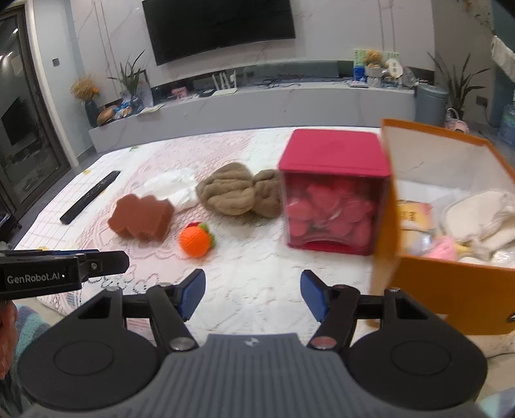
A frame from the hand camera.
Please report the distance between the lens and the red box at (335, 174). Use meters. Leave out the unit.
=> 0.220
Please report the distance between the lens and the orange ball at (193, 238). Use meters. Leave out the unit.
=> 0.299
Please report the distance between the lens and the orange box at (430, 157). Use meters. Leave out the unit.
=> 0.318
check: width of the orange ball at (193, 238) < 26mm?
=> no
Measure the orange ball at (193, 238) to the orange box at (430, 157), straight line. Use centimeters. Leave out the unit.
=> 39.5
